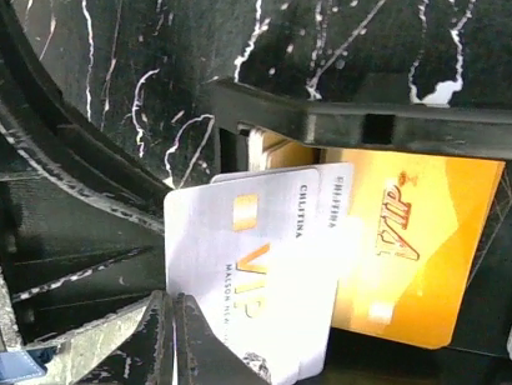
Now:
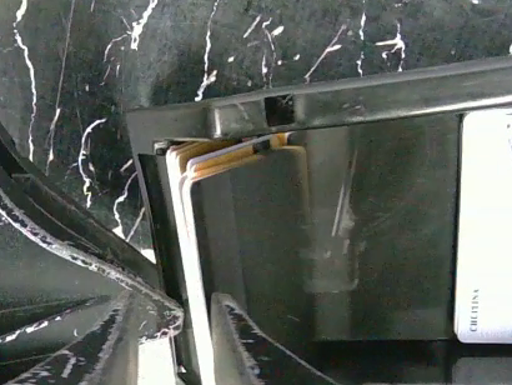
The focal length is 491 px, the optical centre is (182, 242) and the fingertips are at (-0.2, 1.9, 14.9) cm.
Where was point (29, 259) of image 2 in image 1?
[72, 210]
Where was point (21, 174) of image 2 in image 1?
[66, 125]
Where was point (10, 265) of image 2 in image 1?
[54, 216]
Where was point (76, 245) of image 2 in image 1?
[116, 197]
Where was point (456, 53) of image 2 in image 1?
out of view
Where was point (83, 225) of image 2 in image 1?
[129, 176]
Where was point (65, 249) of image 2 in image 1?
[104, 201]
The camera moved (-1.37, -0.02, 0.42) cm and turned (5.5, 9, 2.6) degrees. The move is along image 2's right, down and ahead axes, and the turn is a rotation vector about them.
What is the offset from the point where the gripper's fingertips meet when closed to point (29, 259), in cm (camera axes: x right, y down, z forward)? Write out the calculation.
In image 1: (72, 210)
Lens distortion: small
Without the rotation = (72, 210) rotated by (-5.5, -9, -2.6) degrees = (-13, 264)
Shift in x = -13 - 29 = -42 px
Pixels from centre = -13 - 182 = -195 px
Depth = (focal length * move right - pixels from centre * move ahead) / shift = (491 * (-1.37) - (-195) * 0.42) / (-42) = (-672.67 - (-81.9)) / (-42) = -590.77 / (-42) = 14.1 cm
Right of the camera = (x - centre x) * depth / focal length = (29 - 182) * 14.1 / 491 = -4.4 cm
Down from the camera = (y - centre y) * depth / focal length = (259 - 242) * 14.1 / 491 = 0.5 cm
From the fingertips = (right, down, depth) - fingertips = (-4.4, 0.5, 14.1) - (-0.2, 1.9, 14.9) = (-4.2, -1.4, -0.8) cm
Would the fingertips close on that exact spot? maybe
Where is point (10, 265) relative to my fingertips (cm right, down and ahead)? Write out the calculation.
In image 1: (54, 216)
Lens distortion: small
Without the rotation = (54, 216) rotated by (-5.5, -9, -2.6) degrees = (-33, 271)
Shift in x = -33 - 10 = -43 px
Pixels from centre = -33 - 182 = -215 px
Depth = (focal length * move right - pixels from centre * move ahead) / shift = (491 * (-1.37) - (-215) * 0.42) / (-43) = (-672.67 - (-90.3)) / (-43) = -582.37 / (-43) = 13.5 cm
Right of the camera = (x - centre x) * depth / focal length = (10 - 182) * 13.5 / 491 = -4.7 cm
Down from the camera = (y - centre y) * depth / focal length = (265 - 242) * 13.5 / 491 = 0.6 cm
From the fingertips = (right, down, depth) - fingertips = (-4.7, 0.6, 13.5) - (-0.2, 1.9, 14.9) = (-4.5, -1.3, -1.4) cm
Would the fingertips close on that exact spot? no
